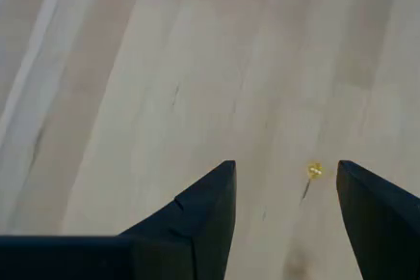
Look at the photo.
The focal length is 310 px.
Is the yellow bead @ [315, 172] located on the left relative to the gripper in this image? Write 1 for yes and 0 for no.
0
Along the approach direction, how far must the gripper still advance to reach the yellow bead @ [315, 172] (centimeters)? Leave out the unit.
22.6
